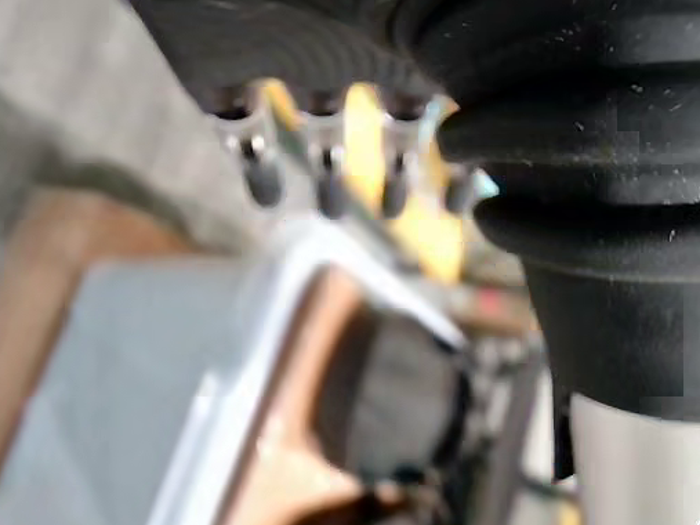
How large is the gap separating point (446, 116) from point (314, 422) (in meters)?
0.278

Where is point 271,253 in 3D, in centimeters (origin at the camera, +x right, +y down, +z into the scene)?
(-5.4, -0.6, 28.7)

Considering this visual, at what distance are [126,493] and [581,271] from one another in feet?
1.021

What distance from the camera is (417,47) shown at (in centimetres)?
7.0

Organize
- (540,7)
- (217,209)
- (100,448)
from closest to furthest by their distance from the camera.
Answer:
1. (540,7)
2. (100,448)
3. (217,209)

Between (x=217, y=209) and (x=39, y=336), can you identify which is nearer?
(x=39, y=336)

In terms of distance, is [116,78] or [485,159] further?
[116,78]

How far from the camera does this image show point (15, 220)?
22.35 inches

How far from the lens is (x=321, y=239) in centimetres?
30.7

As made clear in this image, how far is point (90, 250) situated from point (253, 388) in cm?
31.4

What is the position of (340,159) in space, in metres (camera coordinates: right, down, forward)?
(-0.003, -0.032, 0.135)

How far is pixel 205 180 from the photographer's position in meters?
0.832

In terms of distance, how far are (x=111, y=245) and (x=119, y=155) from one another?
0.272 metres

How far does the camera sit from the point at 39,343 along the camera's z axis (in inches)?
16.67

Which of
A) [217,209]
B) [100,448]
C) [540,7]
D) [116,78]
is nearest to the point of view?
[540,7]

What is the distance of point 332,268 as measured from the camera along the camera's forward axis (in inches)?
12.44

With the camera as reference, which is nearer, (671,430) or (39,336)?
(671,430)

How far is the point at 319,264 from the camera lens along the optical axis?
0.998 feet

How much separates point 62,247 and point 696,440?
0.551 meters

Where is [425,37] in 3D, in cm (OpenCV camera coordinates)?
(1.1, -3.4, 6.7)

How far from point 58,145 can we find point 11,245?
176mm

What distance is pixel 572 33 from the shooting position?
5.5 centimetres

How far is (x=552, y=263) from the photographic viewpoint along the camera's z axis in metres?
0.069
